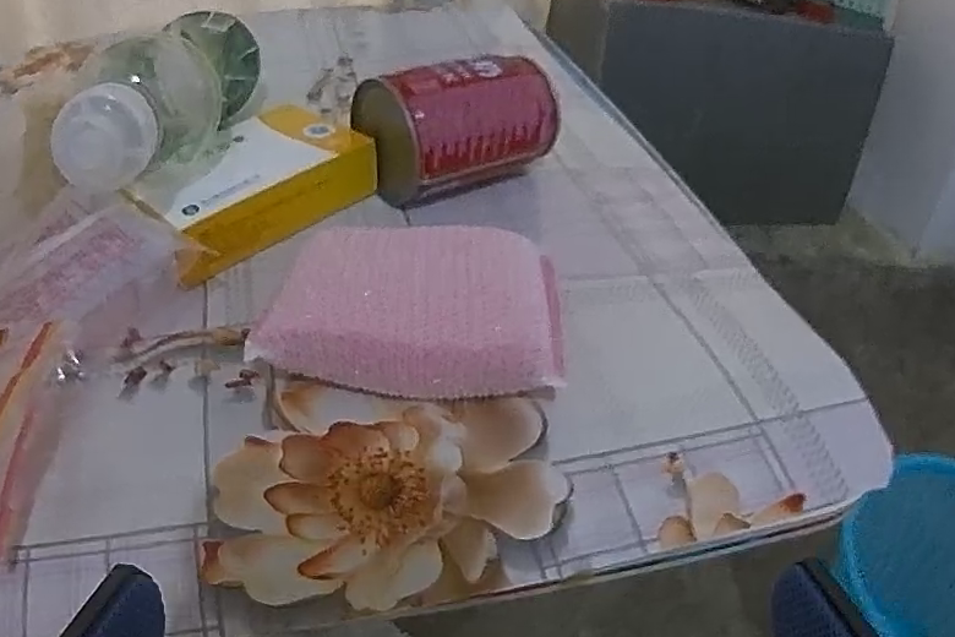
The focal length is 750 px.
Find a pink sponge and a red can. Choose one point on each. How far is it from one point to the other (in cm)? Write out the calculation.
Pink sponge: pixel (413, 311), depth ≈ 28.2 cm
Red can: pixel (460, 126), depth ≈ 33.3 cm
Difference in the image plane ≈ 9.1 cm
Depth difference = 33.3 - 28.2 = 5.1 cm
Distance = sqrt(difference in the image plane^2 + depth difference^2) = sqrt(9.1^2 + 5.1^2) = 10.4 cm
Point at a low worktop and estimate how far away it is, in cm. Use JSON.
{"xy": [709, 348], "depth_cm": 29.8}
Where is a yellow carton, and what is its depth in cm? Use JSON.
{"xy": [266, 200], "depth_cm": 31.8}
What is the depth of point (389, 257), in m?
0.31
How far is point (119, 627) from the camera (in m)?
0.09
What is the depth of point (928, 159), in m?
1.13
